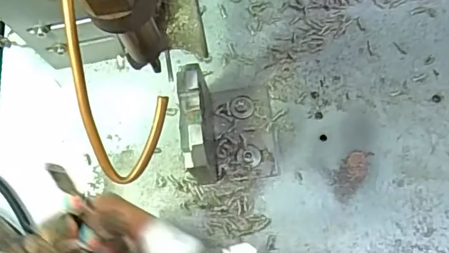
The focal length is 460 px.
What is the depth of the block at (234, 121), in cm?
22.4
